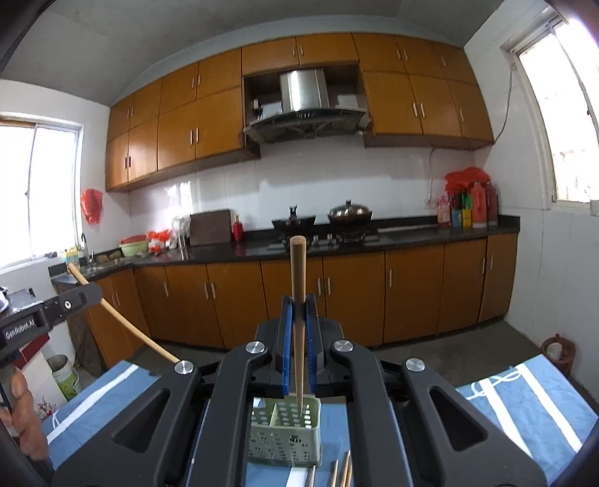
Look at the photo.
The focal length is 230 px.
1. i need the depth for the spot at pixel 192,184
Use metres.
From the viewpoint of this photo, the spot at pixel 192,184 is 1.99 meters away.
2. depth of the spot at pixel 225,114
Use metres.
The estimated depth of the spot at pixel 225,114 from the camera is 1.48 meters.
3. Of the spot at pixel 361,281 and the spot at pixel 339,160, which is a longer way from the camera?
Comparing the spot at pixel 339,160 and the spot at pixel 361,281, the more distant object is the spot at pixel 339,160.
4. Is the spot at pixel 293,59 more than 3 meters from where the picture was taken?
no
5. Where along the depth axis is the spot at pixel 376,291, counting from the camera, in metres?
Measured from the camera, the spot at pixel 376,291 is 1.36 meters away.
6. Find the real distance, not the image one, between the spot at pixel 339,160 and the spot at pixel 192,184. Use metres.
Measured point to point, the spot at pixel 339,160 and the spot at pixel 192,184 are 1.37 meters apart.
